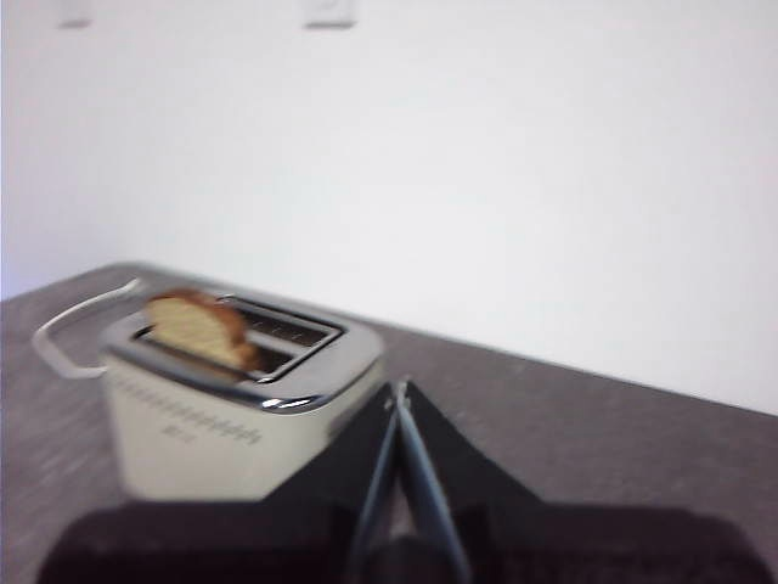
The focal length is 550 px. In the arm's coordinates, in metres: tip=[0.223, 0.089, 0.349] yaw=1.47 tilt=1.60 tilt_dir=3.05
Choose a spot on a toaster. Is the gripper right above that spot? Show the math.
Toaster: at (231, 406)
Where the gripper would land: below the image
Offset right in the image ≈ -0.114 m
Offset up in the image ≈ 0.259 m
Image right, in the arm's axes = (cos(yaw), sin(yaw)) = (cos(1.47), sin(1.47)) = (0.101, 0.995)
Image up, in the arm's axes = (-sin(yaw), cos(yaw)) = (-0.995, 0.101)
Move = offset right × image right + offset up × image up = -0.114 × (0.101, 0.995) + 0.259 × (-0.995, 0.101) = (-0.269, -0.087) m
Goal = tip + move = (0.223, 0.089) + (-0.269, -0.087) = (-0.046, 0.002) m
Distance to move = √((-0.269)² + (-0.087)²) = 0.283 m
Lined up (within 0.02 m)? 0.283 ≥ 0.02, so no
